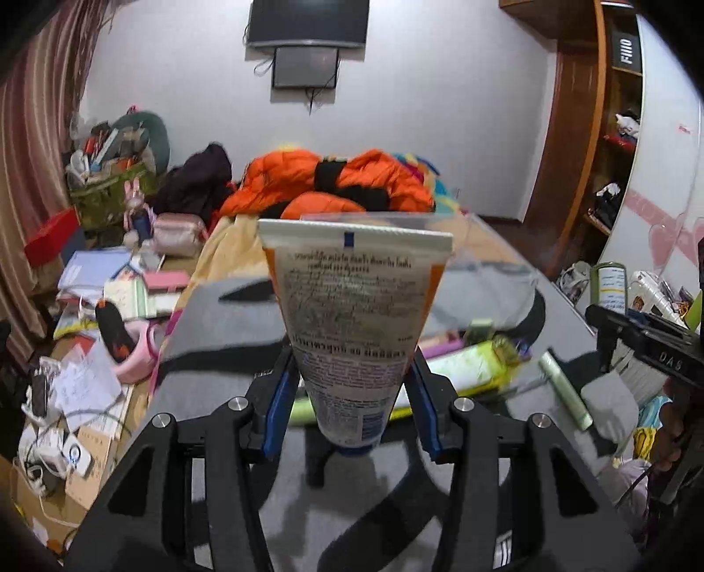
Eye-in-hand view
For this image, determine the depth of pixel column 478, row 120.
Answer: Maybe 1.670 metres.
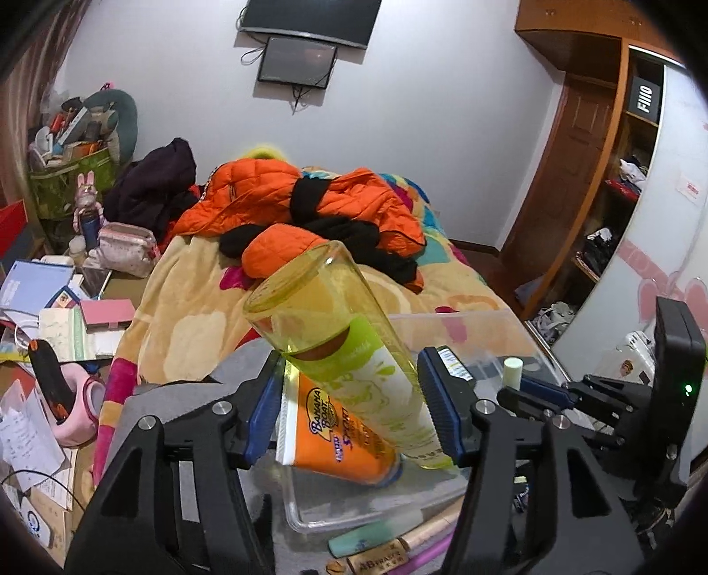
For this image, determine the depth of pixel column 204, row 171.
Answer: Maybe 1.388 metres.
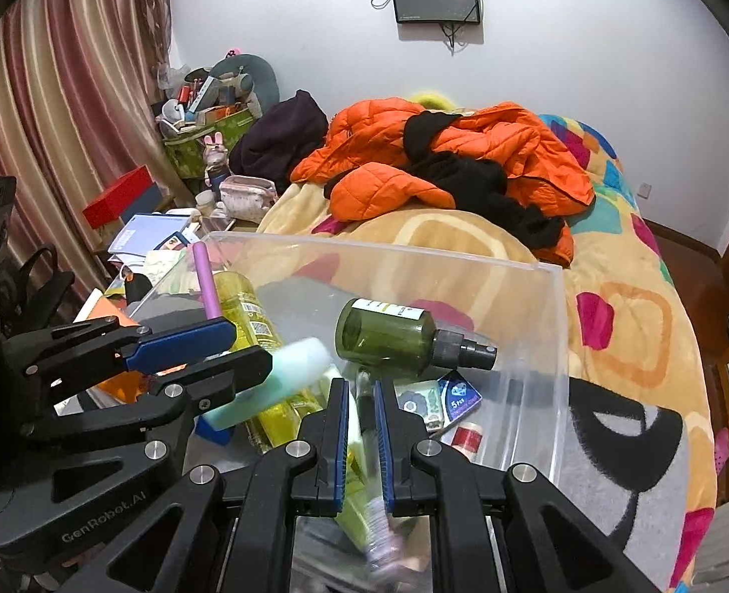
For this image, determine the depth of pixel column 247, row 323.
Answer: Maybe 0.189 metres.
